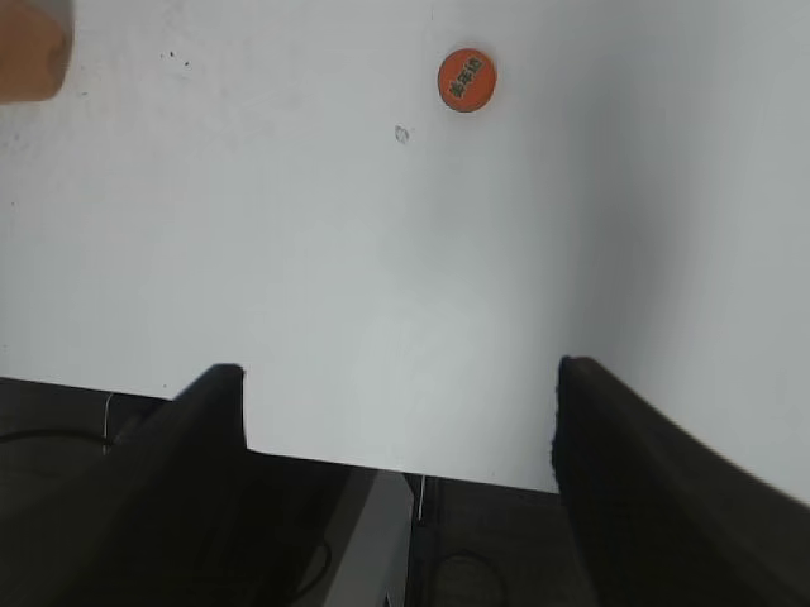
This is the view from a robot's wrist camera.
* **horizontal and vertical TCP correction for the orange label seen at <468, 75>:** Right by 3.7 cm and up by 3.9 cm.
* **forward TCP travel left to the orange label seen at <468, 75>:** 21.9 cm.
